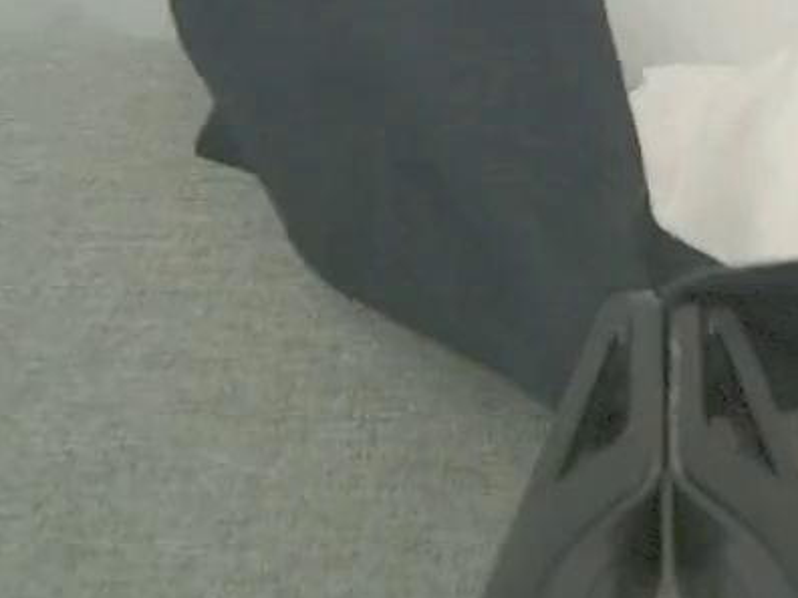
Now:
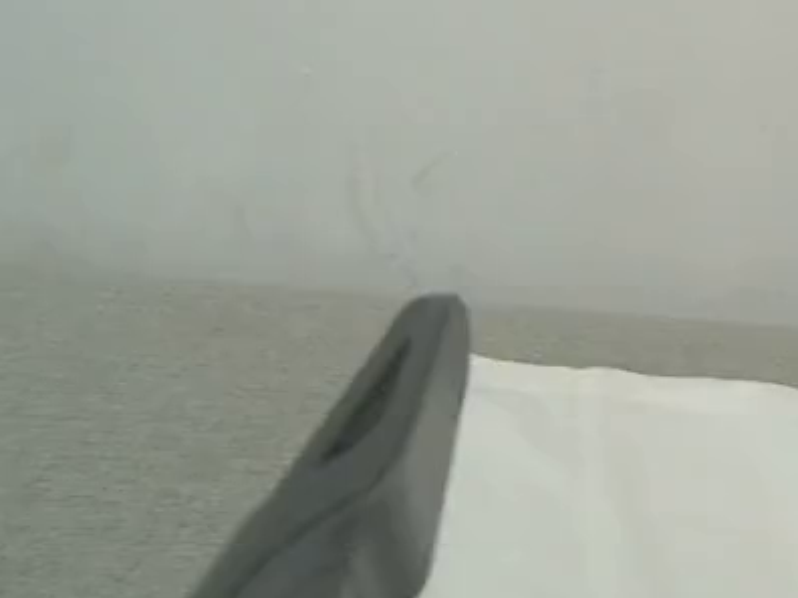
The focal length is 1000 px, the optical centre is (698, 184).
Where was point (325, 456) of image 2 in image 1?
on the gripper
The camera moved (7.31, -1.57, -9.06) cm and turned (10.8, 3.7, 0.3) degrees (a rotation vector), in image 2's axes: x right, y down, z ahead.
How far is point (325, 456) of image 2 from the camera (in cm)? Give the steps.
In image 1: it moves with the camera, so can't triangulate
Depth ≈ 8.5 cm
